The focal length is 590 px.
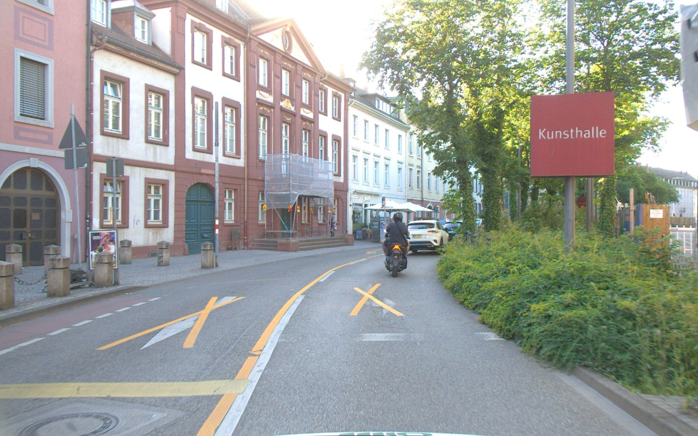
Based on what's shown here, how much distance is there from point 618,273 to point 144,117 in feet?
67.9

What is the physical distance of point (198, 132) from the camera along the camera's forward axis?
27.7 m

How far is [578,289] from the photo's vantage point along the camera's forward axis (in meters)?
6.88

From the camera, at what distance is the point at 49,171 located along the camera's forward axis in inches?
770

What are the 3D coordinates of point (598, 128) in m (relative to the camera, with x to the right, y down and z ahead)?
(4.33, -1.46, 10.41)

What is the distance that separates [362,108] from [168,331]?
39544 millimetres

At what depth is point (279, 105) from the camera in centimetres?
3395

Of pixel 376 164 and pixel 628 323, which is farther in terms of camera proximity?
pixel 376 164

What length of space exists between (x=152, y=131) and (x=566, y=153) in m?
19.0

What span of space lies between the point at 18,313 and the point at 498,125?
19.9m

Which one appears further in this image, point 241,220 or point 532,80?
point 241,220

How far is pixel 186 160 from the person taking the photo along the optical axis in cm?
2642

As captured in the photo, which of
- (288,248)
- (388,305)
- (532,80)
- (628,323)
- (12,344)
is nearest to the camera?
(628,323)

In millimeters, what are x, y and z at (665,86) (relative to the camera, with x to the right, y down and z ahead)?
(11202, -4399, 21133)

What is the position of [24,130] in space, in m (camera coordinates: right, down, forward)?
(-10.54, -2.53, 18.71)

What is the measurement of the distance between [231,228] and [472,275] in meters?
21.1

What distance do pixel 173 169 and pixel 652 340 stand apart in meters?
22.9

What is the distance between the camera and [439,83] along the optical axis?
708 inches

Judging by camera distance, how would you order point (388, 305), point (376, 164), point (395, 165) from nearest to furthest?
1. point (388, 305)
2. point (376, 164)
3. point (395, 165)

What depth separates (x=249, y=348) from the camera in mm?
6967

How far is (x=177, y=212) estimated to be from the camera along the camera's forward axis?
25.9 metres

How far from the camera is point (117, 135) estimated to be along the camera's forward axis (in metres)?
22.5

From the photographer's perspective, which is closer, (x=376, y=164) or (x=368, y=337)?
(x=368, y=337)
